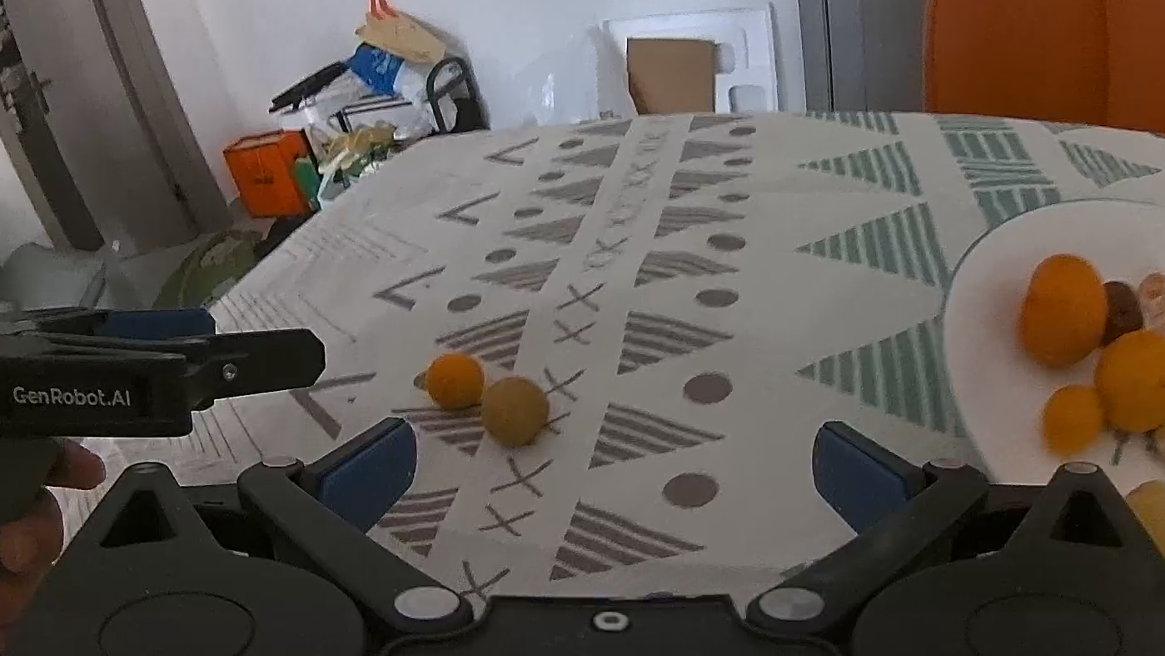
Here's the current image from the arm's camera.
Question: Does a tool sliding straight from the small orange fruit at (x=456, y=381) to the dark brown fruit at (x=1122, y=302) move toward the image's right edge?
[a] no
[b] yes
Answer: [b] yes

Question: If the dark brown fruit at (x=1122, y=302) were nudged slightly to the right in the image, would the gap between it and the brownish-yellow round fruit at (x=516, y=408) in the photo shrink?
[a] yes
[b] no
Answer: [b] no

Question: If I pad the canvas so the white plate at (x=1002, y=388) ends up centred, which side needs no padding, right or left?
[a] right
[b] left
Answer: [b] left

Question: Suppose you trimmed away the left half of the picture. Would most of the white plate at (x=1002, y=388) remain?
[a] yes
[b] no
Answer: [a] yes

